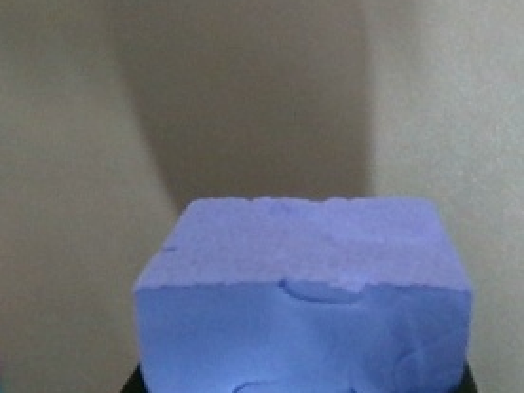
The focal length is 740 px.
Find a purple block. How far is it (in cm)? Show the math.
Pixel: (304, 321)
Edge pixels: (147, 382), (456, 382)
Apparent size = 456 − 147 = 309 px
Actual size ≈ 5.4 cm
Distance from the camera = focal length × actual size / apparent size = 740 × 5.4 / 309 = 12.9 cm
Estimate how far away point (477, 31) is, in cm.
22.1
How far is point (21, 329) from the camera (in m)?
0.26
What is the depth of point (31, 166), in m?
0.23
